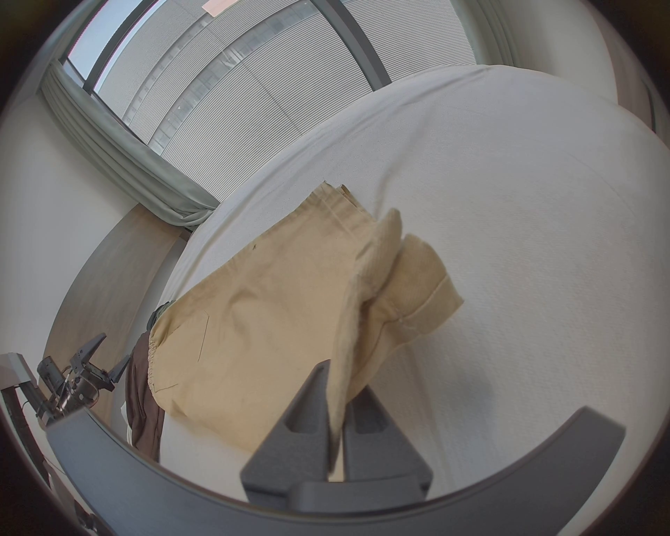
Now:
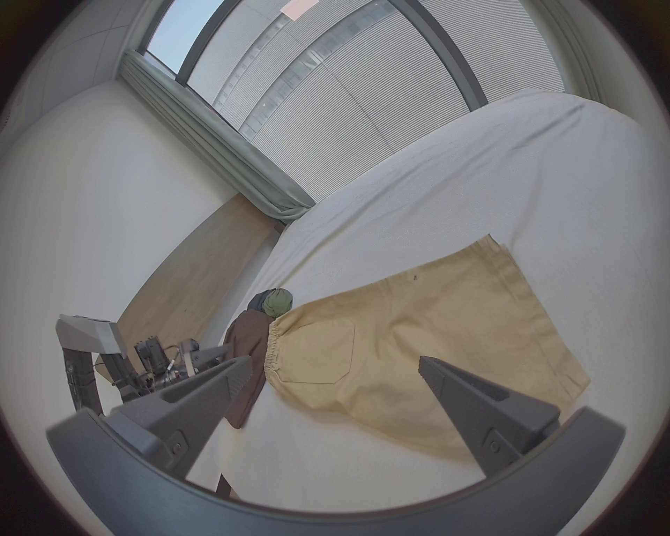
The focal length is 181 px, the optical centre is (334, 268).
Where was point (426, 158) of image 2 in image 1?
[317, 135]
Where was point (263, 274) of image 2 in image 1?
[167, 290]
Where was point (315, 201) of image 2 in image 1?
[219, 201]
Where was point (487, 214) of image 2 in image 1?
[359, 163]
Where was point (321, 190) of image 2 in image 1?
[227, 188]
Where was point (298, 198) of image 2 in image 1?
[201, 200]
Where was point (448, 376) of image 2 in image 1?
on the gripper
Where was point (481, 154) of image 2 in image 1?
[367, 118]
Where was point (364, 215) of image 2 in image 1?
[250, 202]
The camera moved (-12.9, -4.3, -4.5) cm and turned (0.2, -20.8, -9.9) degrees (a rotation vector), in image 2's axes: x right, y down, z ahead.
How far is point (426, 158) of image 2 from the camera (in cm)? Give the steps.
Match in image 1: (317, 135)
Lens distortion: too large to triangulate
Estimated depth ≈ 58.7 cm
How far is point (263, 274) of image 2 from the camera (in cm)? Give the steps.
Match in image 1: (167, 290)
Lens distortion: too large to triangulate
Estimated depth ≈ 97.0 cm
